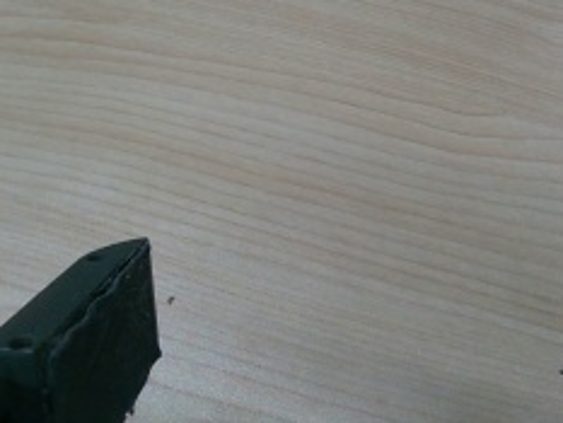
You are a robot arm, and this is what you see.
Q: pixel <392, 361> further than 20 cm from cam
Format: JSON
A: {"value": false}
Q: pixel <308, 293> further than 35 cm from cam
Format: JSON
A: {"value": false}
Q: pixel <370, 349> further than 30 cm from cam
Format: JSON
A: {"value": false}
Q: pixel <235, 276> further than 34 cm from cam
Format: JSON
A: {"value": false}
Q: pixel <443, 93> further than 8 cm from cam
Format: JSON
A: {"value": true}
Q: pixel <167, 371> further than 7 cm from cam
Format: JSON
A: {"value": true}
